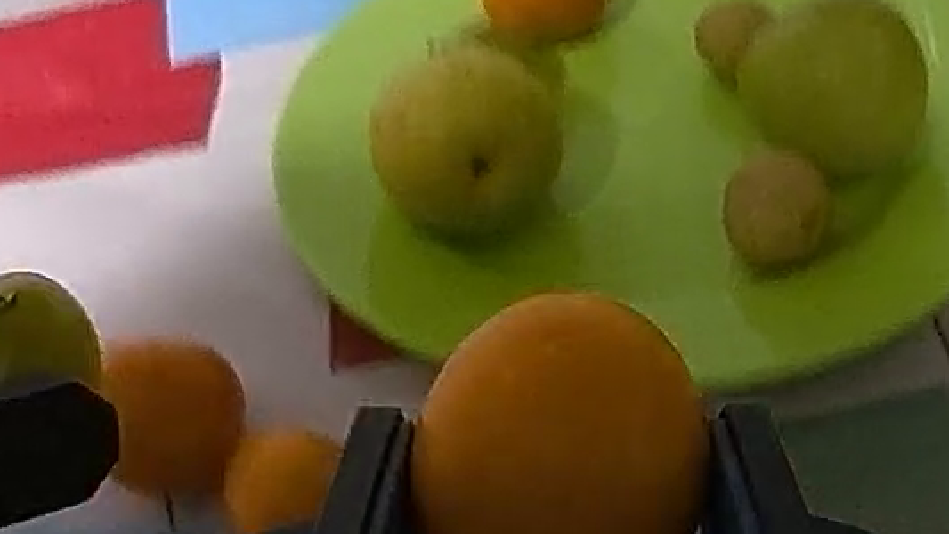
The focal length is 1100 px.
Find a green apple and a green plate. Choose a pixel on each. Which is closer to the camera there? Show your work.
Green apple: pixel (469, 125), depth ≈ 26.7 cm
Green plate: pixel (656, 132), depth ≈ 31.5 cm
Compare the depths: 26.7 < 31.5
Closer to the camera: green apple
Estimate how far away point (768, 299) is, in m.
0.25
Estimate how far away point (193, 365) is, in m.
0.23
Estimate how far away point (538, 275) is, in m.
0.28
